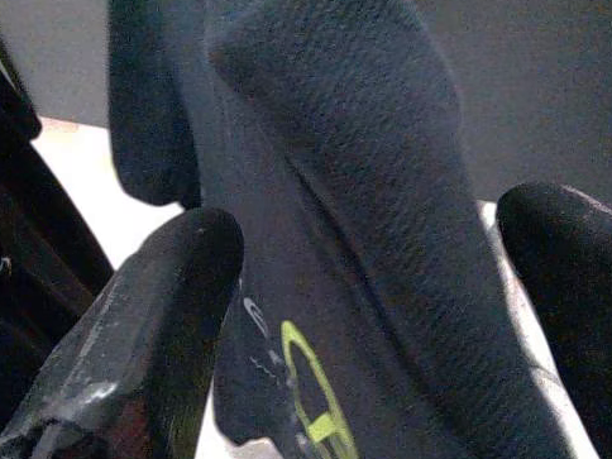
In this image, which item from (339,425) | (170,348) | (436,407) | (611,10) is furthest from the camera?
(611,10)

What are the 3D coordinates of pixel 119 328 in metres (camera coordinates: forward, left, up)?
(0.062, 0.023, -0.012)

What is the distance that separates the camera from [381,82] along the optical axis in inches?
3.08

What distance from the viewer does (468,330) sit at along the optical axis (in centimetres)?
8.3

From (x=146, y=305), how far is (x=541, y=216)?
0.07m

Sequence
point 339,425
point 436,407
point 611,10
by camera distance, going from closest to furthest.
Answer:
point 436,407
point 339,425
point 611,10

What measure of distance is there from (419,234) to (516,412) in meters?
0.03

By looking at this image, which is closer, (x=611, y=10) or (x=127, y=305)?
(x=127, y=305)

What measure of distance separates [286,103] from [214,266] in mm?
28

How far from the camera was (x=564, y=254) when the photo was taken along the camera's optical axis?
3.21 inches

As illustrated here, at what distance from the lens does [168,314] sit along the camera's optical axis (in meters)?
0.06

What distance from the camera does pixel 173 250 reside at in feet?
0.25

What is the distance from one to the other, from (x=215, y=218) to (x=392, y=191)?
1.15 inches

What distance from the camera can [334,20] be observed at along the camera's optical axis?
7.2 cm

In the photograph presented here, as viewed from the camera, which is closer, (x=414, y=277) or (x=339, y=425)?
(x=414, y=277)

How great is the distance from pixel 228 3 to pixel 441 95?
38 mm

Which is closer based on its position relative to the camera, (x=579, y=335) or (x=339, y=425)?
(x=579, y=335)

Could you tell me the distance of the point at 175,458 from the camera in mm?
64

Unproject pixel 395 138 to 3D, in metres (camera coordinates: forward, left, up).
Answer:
(0.081, -0.014, 0.014)

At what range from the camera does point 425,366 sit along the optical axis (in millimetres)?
84

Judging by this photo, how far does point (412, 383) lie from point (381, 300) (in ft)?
0.05

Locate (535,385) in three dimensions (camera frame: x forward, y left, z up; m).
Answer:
(0.076, -0.034, -0.023)

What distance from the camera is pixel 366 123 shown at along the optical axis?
0.263 feet
